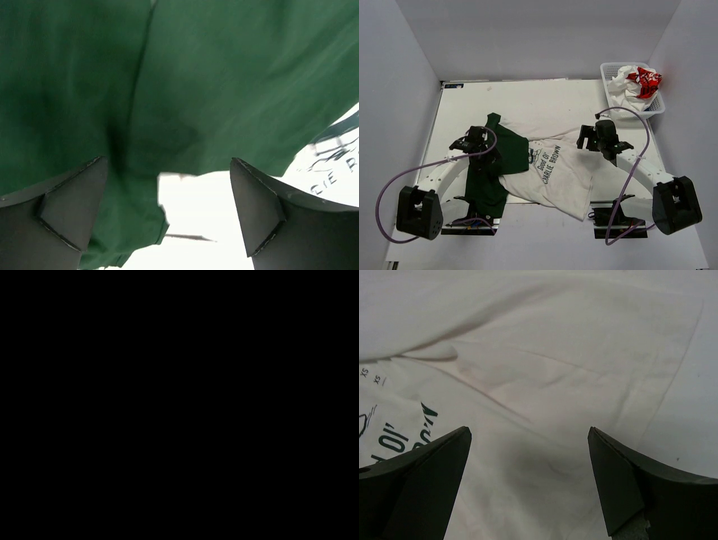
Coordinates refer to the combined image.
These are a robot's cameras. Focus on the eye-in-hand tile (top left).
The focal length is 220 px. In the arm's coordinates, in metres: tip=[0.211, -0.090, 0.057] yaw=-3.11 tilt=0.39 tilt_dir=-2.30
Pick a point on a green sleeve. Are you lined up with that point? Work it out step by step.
Green sleeve: pixel (196, 84)
Spot straight below the gripper: (156, 131)
Offset right in the picture ~ 0.032 m
Offset up in the picture ~ 0.038 m
Picture right, in the arm's axes = (cos(yaw), sin(yaw)) = (cos(-3.11), sin(-3.11)) = (-1.000, -0.032)
Picture up, in the arm's axes = (-sin(yaw), cos(yaw)) = (0.032, -1.000)
Move = offset right * picture right + offset up * picture up = 0.032 * (-1.000, -0.032) + 0.038 * (0.032, -1.000) = (-0.031, -0.039) m
Target = tip + move = (0.211, -0.090) + (-0.031, -0.039) = (0.180, -0.129) m
Distance to move = sqrt((-0.031)**2 + (-0.039)**2) = 0.050 m
Lined up (within 0.02 m)? 0.050 >= 0.02, so no
